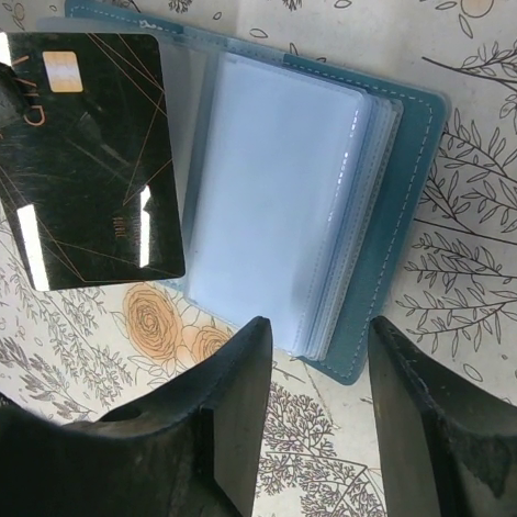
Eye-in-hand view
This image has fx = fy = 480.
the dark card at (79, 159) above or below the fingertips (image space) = above
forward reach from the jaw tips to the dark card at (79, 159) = 0.038 m
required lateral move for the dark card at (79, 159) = left
